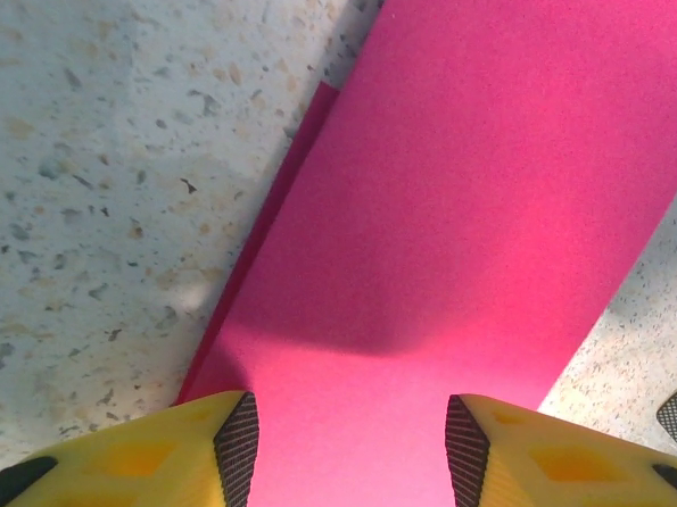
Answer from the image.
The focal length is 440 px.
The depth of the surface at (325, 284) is 101 mm.
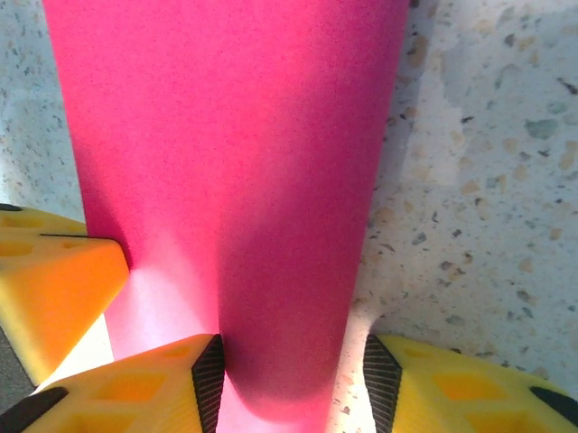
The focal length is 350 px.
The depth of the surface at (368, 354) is 90 mm.
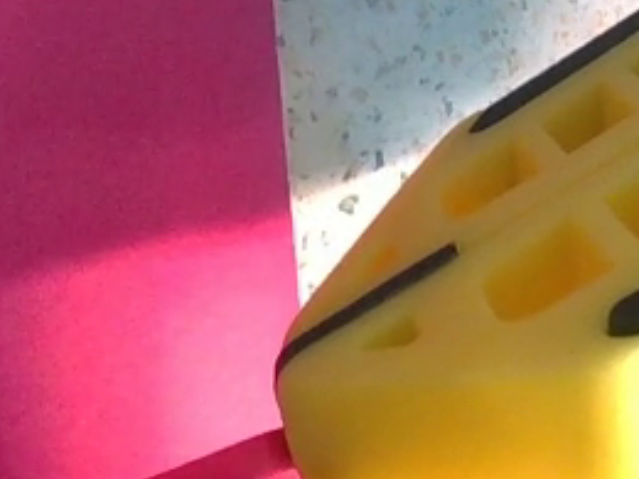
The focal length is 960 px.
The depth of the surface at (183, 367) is 135 mm.
